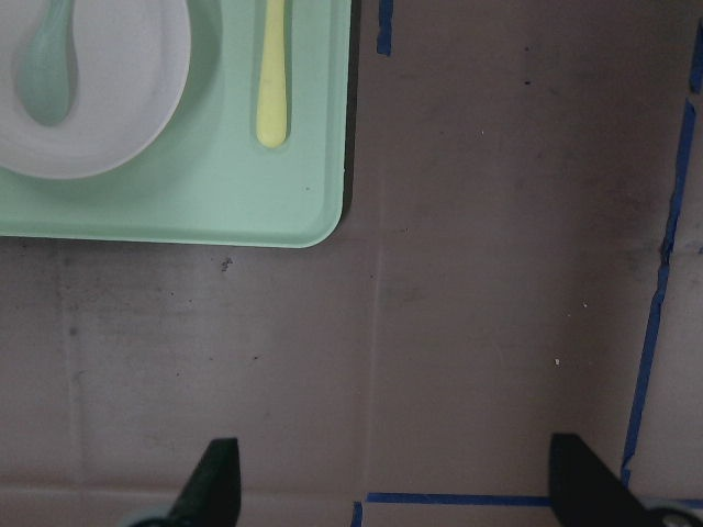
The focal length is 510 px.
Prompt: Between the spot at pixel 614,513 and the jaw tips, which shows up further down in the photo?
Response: the spot at pixel 614,513

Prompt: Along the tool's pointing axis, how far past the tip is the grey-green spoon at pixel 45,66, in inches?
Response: approximately 8.9 in

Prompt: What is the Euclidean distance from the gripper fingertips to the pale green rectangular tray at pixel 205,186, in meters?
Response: approximately 0.290 m

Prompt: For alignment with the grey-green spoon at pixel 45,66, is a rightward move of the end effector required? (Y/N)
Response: N

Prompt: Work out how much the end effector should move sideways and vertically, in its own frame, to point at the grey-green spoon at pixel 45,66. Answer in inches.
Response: left by 9.3 in, up by 7.2 in

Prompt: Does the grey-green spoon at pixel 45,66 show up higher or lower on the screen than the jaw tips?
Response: higher

